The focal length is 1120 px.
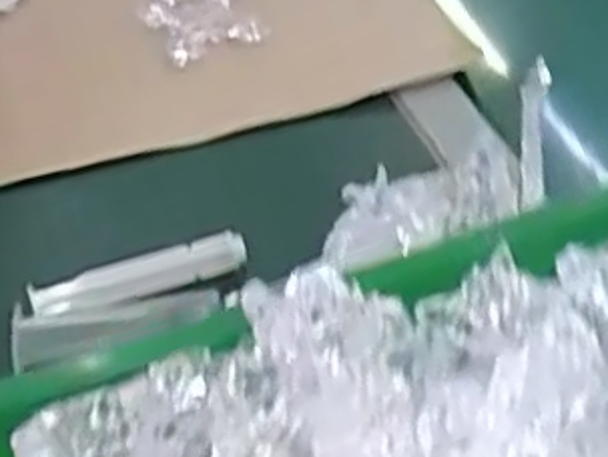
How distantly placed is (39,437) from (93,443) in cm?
1.8

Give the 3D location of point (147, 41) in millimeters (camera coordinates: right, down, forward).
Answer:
(-103, -124, 739)

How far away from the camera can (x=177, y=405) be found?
402 millimetres

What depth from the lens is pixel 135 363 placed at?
0.418 meters

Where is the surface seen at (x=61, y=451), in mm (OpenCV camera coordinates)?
(-82, 75, 402)

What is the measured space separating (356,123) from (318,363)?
12.82 inches

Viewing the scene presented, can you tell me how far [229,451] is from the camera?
38.8 cm

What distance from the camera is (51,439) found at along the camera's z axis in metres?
0.400

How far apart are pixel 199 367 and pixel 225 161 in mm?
274

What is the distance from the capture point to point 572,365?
0.395 m

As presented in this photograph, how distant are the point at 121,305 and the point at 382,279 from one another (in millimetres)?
164

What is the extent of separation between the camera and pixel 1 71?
28.99 inches

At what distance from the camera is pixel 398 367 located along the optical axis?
41.1cm

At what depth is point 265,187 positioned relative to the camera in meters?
0.685

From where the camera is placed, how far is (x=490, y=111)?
2.327 feet

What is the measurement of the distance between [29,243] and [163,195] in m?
0.079

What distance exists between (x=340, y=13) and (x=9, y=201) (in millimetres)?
244

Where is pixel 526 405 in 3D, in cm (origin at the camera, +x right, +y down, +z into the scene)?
(7.6, 6.1, 38.6)
